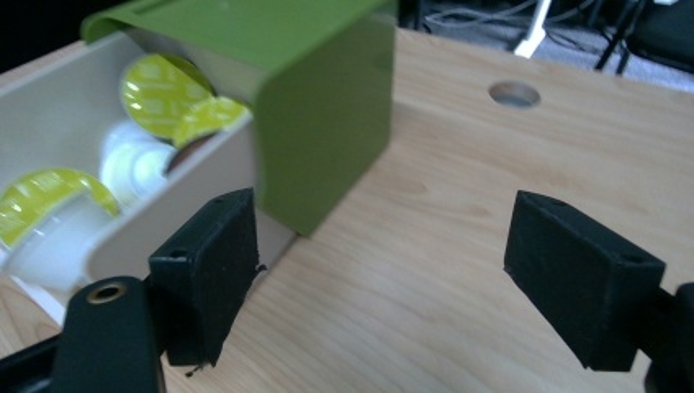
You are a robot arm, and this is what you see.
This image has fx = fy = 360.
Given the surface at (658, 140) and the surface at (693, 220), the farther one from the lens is the surface at (658, 140).
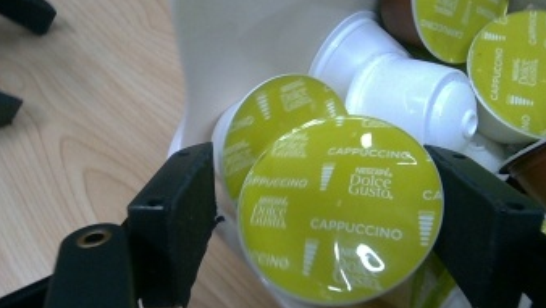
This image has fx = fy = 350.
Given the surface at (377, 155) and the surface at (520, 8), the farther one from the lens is the surface at (520, 8).
